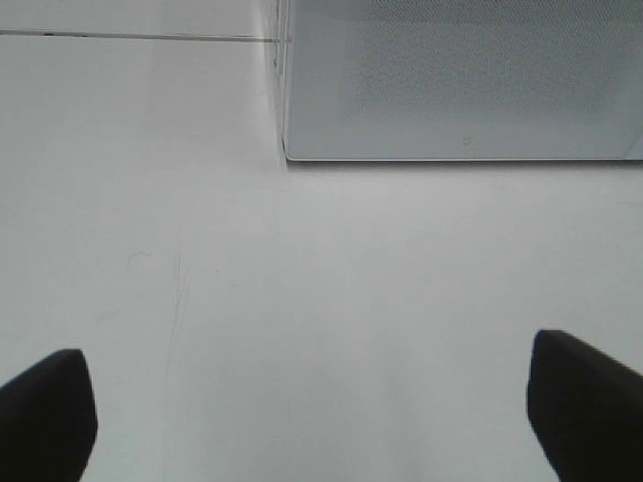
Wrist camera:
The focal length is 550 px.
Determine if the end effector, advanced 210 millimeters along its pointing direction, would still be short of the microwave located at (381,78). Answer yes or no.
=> Yes.
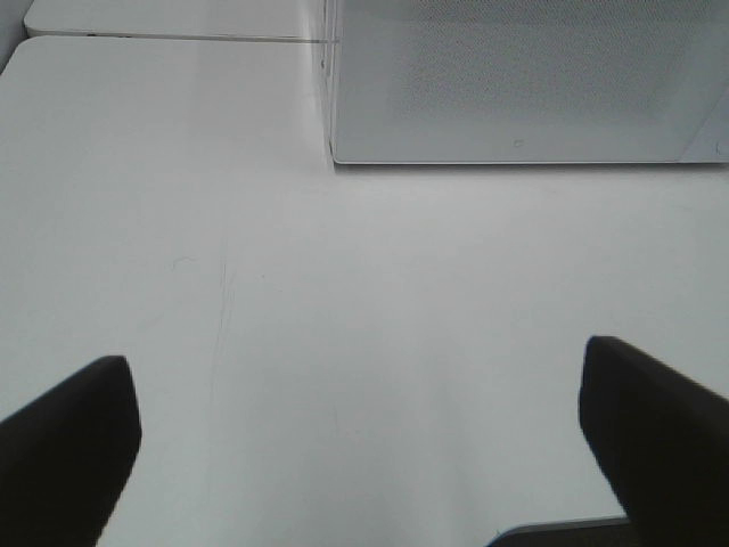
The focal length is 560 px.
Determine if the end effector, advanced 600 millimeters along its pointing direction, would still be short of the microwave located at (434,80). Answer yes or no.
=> No.
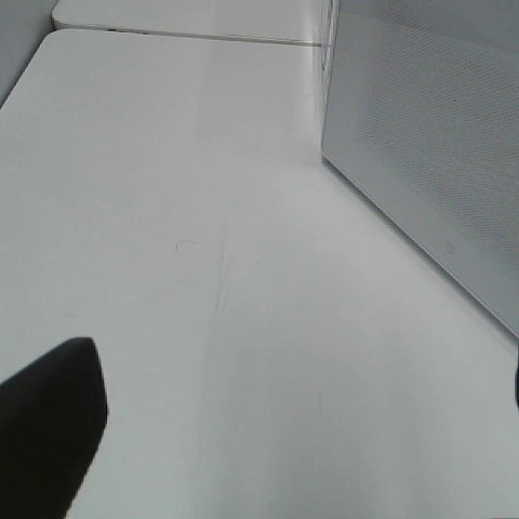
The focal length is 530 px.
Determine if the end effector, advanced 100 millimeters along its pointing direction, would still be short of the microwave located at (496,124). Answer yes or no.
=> Yes.
